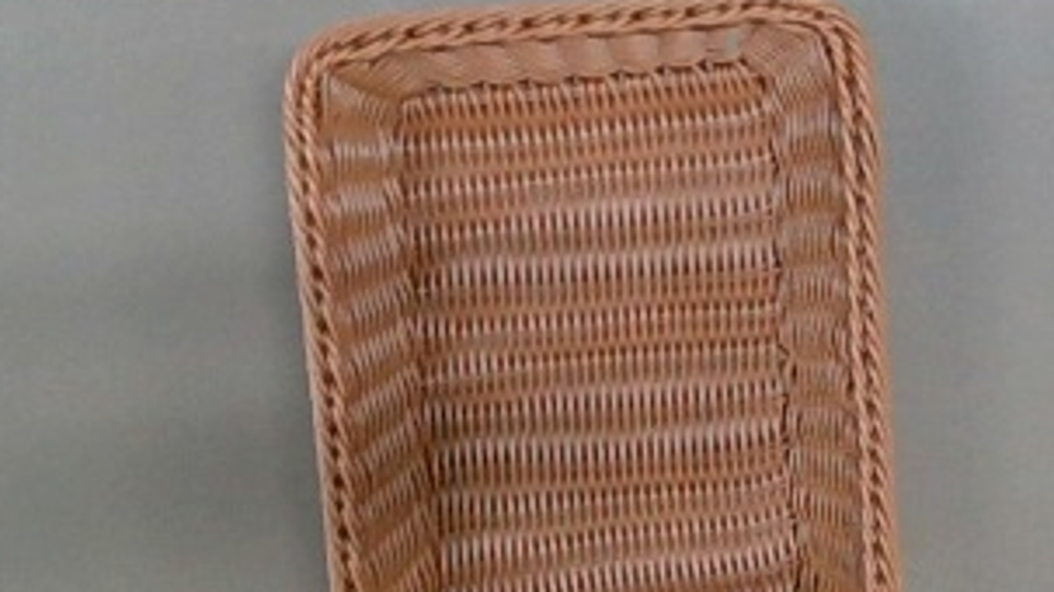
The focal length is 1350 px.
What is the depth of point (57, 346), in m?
0.621
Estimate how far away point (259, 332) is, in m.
0.621
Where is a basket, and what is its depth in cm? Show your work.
Location: (589, 221)
Edge pixels: (319, 414), (884, 367)
Span in the image = √((884 - 319)² + (414 - 367)²) = 567 px
True span ≈ 24.0 cm
Distance = focal length · true span / span in the image = 1350 · 24.0 / 567 = 57.1 cm
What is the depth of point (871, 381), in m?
0.575
